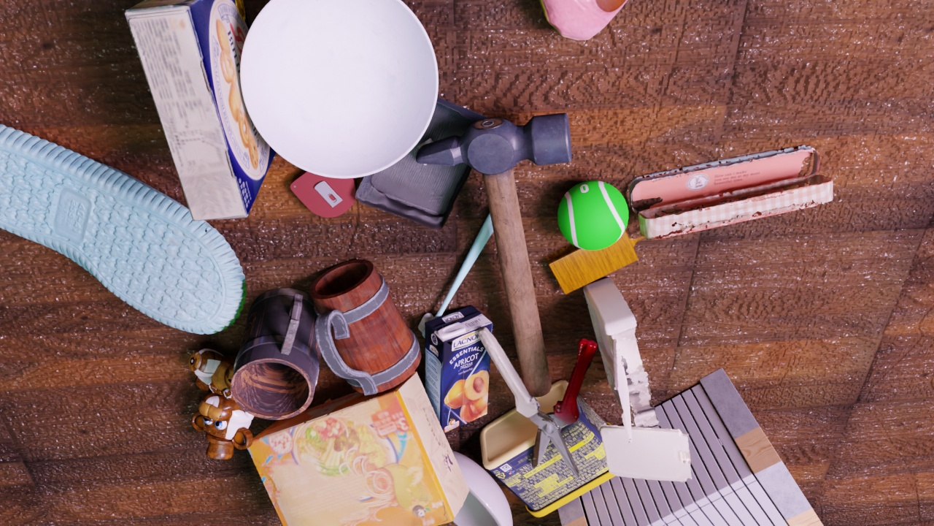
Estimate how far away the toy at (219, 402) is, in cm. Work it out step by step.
Opposite edges: (191, 355), (233, 454)
Physical span ≈ 11.2 cm
Apparent span = √((233 − 191)² + (454 − 355)²) = 108 px
Focal length ≈ 670 px
Depth = focal length × physical span ÷ apparent span = 670 × 11.2 ÷ 108 = 69.5 cm
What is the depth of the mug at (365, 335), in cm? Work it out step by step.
Opposite edges: (326, 269), (392, 389)
Physical span ≈ 13.1 cm
Apparent span = √((392 − 326)² + (389 − 269)²) = 137 px
Depth = focal length × physical span ÷ apparent span = 670 × 13.1 ÷ 137 = 64.1 cm
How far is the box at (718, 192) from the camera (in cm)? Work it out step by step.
Opposite edges: (638, 221), (832, 180)
Physical span ≈ 18.8 cm
Apparent span = √((832 − 638)² + (221 − 180)²) = 198 px
Depth = focal length × physical span ÷ apparent span = 670 × 18.8 ÷ 198 = 63.6 cm
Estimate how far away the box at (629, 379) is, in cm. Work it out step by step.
Opposite edges: (608, 277), (655, 480)
Physical span ≈ 20.5 cm
Apparent span = √((655 − 608)² + (480 − 277)²) = 208 px
Depth = focal length × physical span ÷ apparent span = 670 × 20.5 ÷ 208 = 66.0 cm
